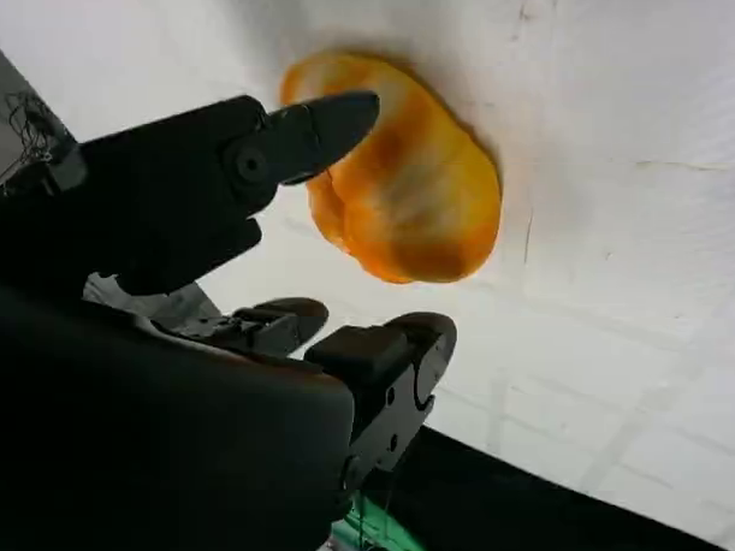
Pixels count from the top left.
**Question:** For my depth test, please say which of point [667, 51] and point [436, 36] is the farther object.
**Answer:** point [436, 36]

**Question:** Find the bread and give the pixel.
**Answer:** [412, 193]

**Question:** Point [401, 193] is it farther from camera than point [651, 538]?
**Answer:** no

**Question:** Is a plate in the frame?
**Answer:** no

